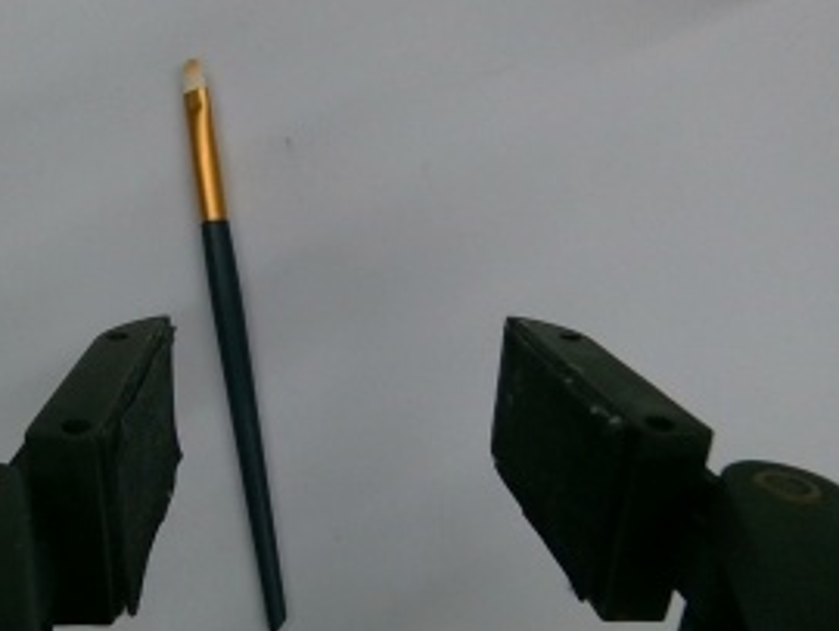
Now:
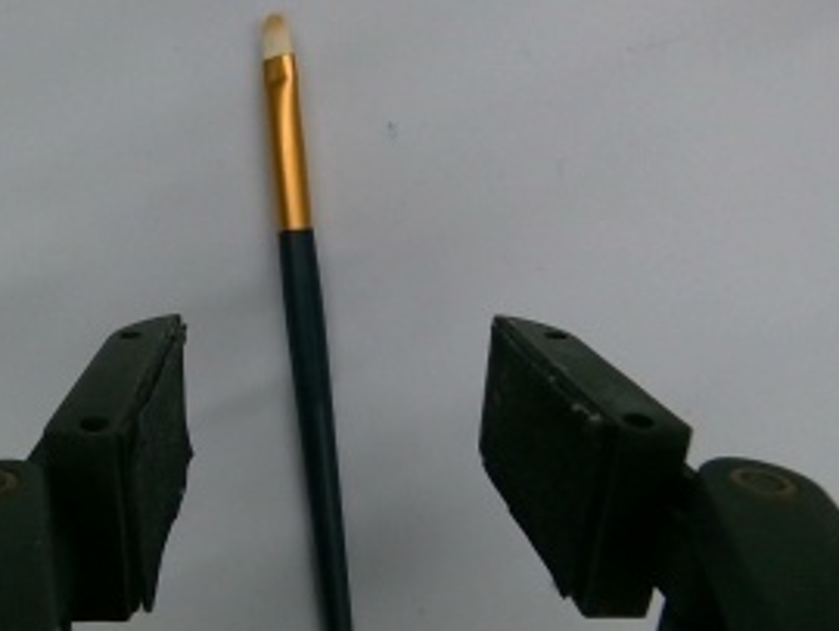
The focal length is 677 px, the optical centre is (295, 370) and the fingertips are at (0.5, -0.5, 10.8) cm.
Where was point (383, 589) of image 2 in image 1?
[310, 528]
